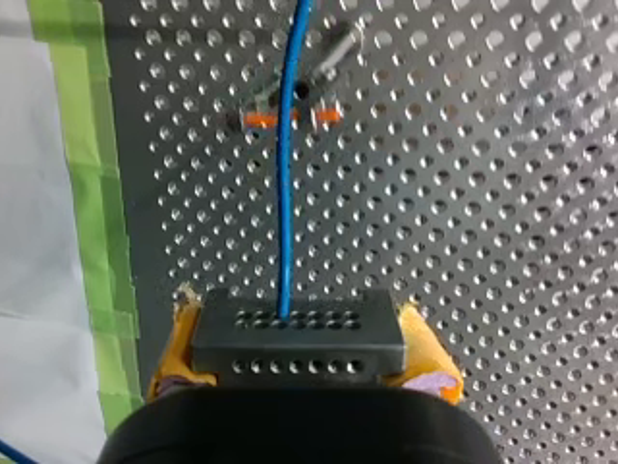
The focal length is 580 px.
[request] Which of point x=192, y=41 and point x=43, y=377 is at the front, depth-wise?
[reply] point x=192, y=41
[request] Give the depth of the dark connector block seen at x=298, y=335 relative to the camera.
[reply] approx. 11.2 cm
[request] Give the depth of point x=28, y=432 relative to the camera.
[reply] approx. 57.0 cm
